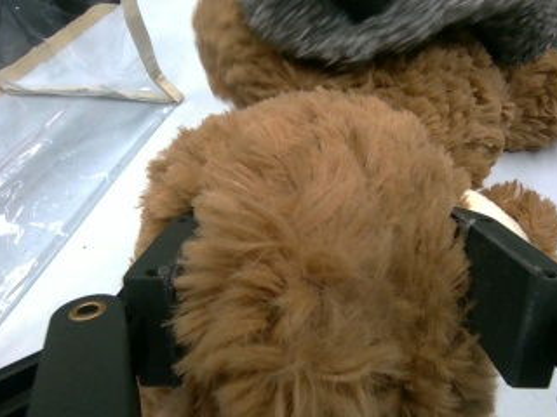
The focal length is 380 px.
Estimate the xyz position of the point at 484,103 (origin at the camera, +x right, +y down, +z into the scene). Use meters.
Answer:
(0.088, -0.045, 0.157)

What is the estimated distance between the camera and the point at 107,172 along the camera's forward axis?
0.941 ft

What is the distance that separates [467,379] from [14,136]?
0.383 metres

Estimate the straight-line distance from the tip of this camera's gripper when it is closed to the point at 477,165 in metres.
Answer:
0.091

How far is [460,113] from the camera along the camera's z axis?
0.495 feet

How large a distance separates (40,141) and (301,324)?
1.104 ft

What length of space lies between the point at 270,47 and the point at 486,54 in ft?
0.311

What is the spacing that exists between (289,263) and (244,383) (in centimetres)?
2.2

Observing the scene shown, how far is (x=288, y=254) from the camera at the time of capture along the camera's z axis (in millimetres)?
71

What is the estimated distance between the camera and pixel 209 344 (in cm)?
6.8

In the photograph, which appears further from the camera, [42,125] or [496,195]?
[42,125]

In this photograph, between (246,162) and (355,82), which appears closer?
(246,162)

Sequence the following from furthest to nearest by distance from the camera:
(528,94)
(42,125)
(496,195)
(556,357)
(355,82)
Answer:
(42,125) → (528,94) → (496,195) → (355,82) → (556,357)

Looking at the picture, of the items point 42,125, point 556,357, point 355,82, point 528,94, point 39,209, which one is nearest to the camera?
point 556,357

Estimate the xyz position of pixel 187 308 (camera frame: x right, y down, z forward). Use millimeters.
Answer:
(-17, 18, 71)

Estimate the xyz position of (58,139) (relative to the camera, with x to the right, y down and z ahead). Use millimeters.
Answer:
(-183, -57, 322)

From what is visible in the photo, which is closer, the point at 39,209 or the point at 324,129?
the point at 324,129

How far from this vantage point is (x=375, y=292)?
0.073 m

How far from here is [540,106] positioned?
22.0 cm

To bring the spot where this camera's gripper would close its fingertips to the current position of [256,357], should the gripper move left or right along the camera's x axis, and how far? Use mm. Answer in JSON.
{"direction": "left", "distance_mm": 19}

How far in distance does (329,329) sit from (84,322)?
0.042 m

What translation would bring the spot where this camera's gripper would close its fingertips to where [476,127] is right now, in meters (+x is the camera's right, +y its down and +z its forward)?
(0.068, -0.042, 0.042)

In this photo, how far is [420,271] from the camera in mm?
80

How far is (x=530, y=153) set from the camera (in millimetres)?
240

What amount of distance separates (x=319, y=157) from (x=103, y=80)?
0.352 m

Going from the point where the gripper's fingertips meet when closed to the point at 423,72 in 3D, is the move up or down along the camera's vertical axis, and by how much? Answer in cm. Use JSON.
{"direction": "up", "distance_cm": 6.1}

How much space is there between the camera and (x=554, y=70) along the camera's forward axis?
214mm
